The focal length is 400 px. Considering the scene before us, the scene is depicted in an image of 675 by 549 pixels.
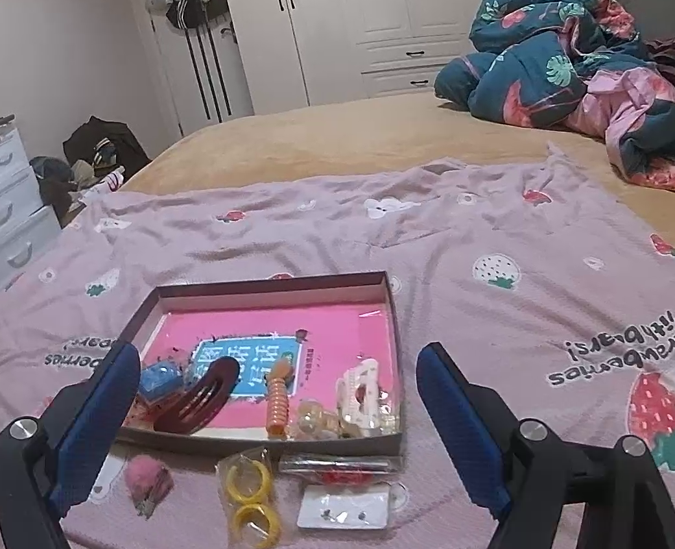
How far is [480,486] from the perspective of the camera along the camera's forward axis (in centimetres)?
7.6

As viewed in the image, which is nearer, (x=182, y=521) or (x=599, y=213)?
(x=182, y=521)

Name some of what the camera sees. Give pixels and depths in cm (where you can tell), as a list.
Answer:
- shallow pink-lined box (276, 285): 48.4 cm
- packet (338, 468): 26.9 cm
- pink pompom clip (148, 475): 26.6 cm
- dark red hair clip (205, 397): 35.8 cm
- earring card (347, 511): 25.4 cm
- orange spiral tie (277, 400)

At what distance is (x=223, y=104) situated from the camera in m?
3.118

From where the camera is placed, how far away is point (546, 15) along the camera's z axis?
94.0 cm

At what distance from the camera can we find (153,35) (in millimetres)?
2722

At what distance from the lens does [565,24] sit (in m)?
0.891

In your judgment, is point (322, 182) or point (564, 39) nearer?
point (322, 182)

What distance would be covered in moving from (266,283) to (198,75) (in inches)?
126.18

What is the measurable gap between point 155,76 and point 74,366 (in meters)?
3.378

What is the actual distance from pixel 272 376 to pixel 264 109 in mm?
2629

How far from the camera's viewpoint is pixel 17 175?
1.222 metres

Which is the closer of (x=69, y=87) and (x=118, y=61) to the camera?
(x=69, y=87)

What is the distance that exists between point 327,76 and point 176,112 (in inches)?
60.62

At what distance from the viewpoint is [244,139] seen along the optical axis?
1.354m

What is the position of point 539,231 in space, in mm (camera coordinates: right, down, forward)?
(297, -56, 525)

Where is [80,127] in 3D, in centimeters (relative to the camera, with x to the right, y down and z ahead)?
(-158.8, -90.8, 197.9)

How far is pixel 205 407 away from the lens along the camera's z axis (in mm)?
347
